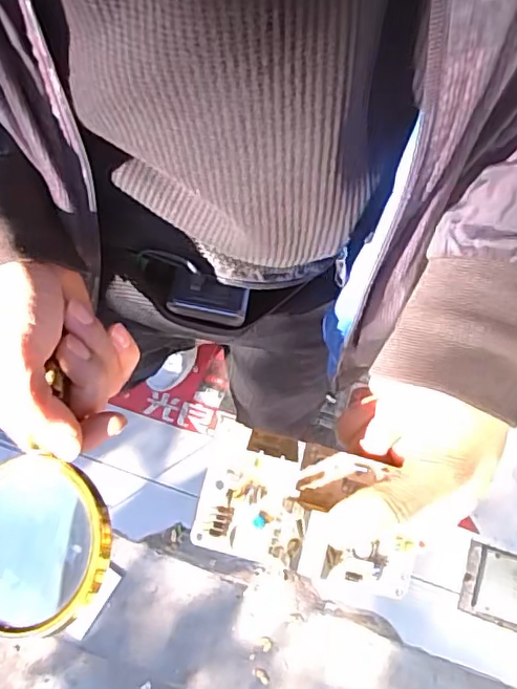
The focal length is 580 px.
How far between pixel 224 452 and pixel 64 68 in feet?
0.660

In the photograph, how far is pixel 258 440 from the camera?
0.295 meters

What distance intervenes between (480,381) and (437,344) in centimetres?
3.2

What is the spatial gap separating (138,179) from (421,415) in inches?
7.79

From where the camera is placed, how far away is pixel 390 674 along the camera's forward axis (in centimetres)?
134.6

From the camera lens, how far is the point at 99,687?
138.3cm

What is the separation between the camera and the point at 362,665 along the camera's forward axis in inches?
52.76

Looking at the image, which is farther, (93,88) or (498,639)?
(498,639)

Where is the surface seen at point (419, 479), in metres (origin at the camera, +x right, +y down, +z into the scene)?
(0.076, 0.065, 0.285)

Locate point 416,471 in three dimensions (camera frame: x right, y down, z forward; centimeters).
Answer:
(7.5, 6.1, 28.7)

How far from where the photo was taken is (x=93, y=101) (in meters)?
0.245

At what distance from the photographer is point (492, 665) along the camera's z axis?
1.214 metres

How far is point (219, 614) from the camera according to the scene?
1.363 meters

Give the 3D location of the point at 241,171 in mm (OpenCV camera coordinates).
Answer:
(-9, -75, 259)

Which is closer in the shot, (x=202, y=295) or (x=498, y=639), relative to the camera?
(x=202, y=295)

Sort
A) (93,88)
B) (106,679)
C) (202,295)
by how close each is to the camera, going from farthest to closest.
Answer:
(106,679)
(202,295)
(93,88)

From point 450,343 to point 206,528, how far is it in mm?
160

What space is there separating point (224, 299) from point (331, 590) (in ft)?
3.458

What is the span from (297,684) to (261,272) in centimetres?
124.1

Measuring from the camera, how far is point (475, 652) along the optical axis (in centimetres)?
122.9

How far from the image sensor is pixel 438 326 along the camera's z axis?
31.8cm

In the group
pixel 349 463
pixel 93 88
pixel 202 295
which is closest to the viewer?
pixel 93 88

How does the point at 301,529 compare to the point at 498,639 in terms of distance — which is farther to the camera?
the point at 498,639
